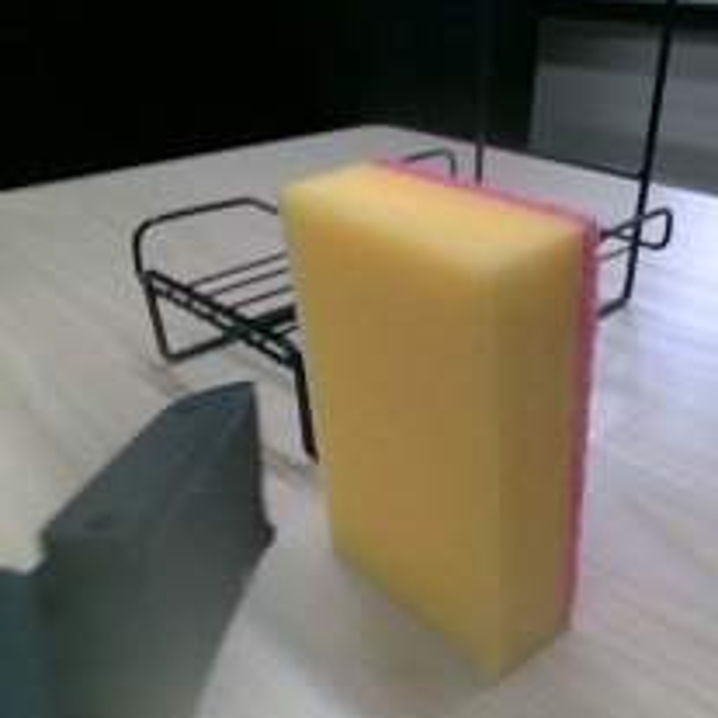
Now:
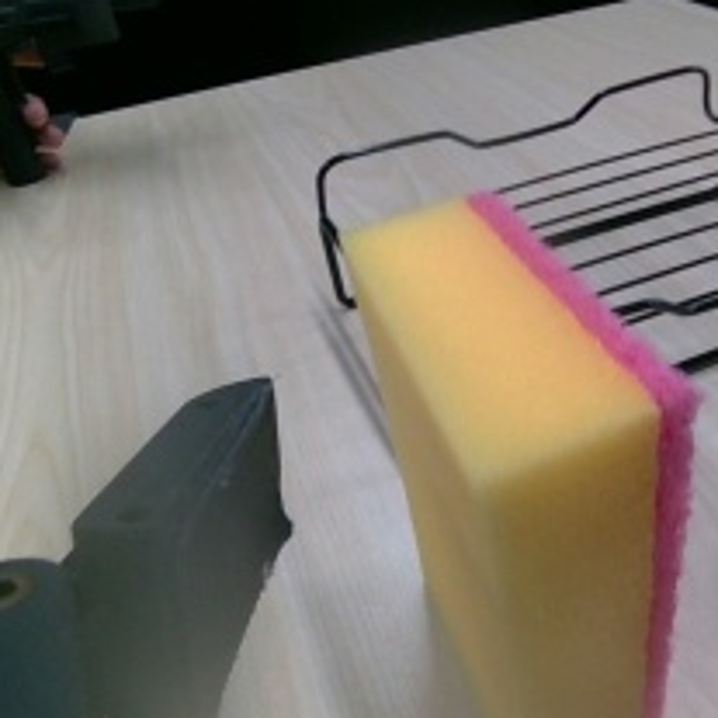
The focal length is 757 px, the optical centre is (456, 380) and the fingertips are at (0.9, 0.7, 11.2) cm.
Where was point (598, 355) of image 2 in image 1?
[528, 212]
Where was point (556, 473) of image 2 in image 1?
[530, 270]
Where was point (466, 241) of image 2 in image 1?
[391, 178]
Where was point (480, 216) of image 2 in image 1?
[391, 168]
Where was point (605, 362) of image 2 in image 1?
[535, 214]
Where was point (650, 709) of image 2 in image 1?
[571, 545]
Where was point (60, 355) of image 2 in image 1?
out of view
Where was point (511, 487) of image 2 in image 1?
[506, 278]
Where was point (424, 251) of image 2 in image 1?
[363, 185]
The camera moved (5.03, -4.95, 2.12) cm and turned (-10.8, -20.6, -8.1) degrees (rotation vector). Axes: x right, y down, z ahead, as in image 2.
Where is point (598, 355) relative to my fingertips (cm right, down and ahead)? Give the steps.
Match in image 1: (528, 212)
Lens distortion: small
With the camera's turn undone = (528, 212) rotated by (10.8, 20.6, 8.1) degrees = (882, 58)
Shift in y = 58 - 355 = -297 px
Pixels from centre = 58 - 380 = -322 px
Depth = (focal length * move down - pixels from centre * move ahead) / shift = (757 * (-4.95) - (-322) * 2.12) / (-297) = (-3747.15 - (-682.64)) / (-297) = -3064.51 / (-297) = 10.3 cm
Right of the camera = (x - centre x) * depth / focal length = (598 - 456) * 10.3 / 757 = 1.9 cm
Down from the camera = (y - centre y) * depth / focal length = (355 - 380) * 10.3 / 757 = -0.3 cm
From the fingertips = (right, down, depth) - fingertips = (1.9, -0.3, 10.3) - (0.9, 0.7, 11.2) = (1.0, -1.0, -0.9) cm
Between the fingers? maybe
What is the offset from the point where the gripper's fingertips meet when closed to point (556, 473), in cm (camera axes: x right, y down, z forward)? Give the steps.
Match in image 1: (530, 270)
Lens distortion: small
With the camera's turn undone = (530, 270) rotated by (10.8, 20.6, 8.1) degrees = (869, 130)
Shift in y = 130 - 473 = -343 px
Pixels from centre = 130 - 380 = -250 px
Depth = (focal length * move down - pixels from centre * move ahead) / shift = (757 * (-4.95) - (-250) * 2.12) / (-343) = (-3747.15 - (-530)) / (-343) = -3217.15 / (-343) = 9.4 cm
Right of the camera = (x - centre x) * depth / focal length = (556 - 456) * 9.4 / 757 = 1.2 cm
Down from the camera = (y - centre y) * depth / focal length = (473 - 380) * 9.4 / 757 = 1.2 cm
From the fingertips = (right, down, depth) - fingertips = (1.2, 1.2, 9.4) - (0.9, 0.7, 11.2) = (0.3, 0.5, -1.8) cm
Between the fingers? yes
